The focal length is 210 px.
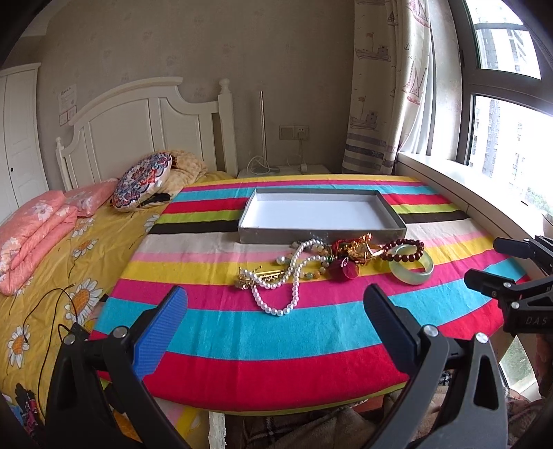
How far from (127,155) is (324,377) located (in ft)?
4.98

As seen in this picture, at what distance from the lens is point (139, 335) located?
0.06m

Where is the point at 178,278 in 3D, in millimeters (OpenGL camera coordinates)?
(-144, -76, -288)

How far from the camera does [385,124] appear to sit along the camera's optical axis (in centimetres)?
79.8

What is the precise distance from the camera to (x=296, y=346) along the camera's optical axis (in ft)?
0.65

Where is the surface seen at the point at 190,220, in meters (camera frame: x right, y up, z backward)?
(-0.184, 0.016, -0.436)

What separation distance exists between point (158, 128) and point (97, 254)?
0.84 metres

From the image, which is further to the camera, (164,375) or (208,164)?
(208,164)

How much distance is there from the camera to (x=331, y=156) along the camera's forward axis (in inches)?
49.16

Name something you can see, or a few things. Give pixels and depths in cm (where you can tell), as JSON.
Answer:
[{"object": "pale green bangle", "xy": [411, 269]}, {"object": "shallow grey box", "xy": [322, 235], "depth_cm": 33.3}, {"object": "dark red bead bracelet", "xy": [404, 250]}, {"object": "dark red pendant", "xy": [344, 269], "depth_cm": 26.7}, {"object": "round patterned cushion", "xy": [141, 181], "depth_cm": 79.6}, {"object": "gold ornament", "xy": [359, 250], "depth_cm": 29.0}]

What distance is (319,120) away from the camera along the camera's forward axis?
44.48 inches

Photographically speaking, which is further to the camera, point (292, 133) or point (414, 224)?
point (292, 133)

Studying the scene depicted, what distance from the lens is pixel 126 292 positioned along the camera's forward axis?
259 mm

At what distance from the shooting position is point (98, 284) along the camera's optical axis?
0.45m

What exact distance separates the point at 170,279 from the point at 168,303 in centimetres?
22.9

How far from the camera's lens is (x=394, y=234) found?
323 millimetres

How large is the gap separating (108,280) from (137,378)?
0.62m
